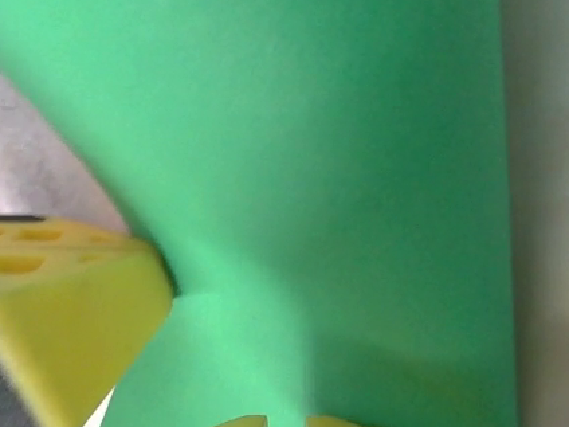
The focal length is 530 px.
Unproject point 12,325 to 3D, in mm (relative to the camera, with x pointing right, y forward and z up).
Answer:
(-45, 86, -19)

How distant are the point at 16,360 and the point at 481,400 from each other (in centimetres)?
7.3

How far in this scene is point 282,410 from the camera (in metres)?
0.10

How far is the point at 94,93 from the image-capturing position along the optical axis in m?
0.12

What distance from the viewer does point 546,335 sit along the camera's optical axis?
62mm

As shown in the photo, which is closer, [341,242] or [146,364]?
[341,242]

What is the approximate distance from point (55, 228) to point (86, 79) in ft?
0.12

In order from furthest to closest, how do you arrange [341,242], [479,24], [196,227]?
[196,227] > [341,242] > [479,24]

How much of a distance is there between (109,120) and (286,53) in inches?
2.36

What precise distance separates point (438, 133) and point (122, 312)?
0.235 feet

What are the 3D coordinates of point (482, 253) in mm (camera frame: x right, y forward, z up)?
(24, 63, -5)

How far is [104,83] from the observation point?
0.387 feet

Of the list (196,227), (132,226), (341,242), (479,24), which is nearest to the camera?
(479,24)

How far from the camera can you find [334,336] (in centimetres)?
8.5

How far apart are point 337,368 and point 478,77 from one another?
0.05m

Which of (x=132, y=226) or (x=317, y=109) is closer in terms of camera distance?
(x=317, y=109)

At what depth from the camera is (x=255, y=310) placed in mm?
99

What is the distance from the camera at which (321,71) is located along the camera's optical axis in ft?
0.24

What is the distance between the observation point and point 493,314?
0.06m

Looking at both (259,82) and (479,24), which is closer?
(479,24)

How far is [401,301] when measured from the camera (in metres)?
0.07

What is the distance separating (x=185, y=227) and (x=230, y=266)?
14mm

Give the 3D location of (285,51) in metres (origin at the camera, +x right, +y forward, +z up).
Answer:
(0.000, 0.076, 0.023)
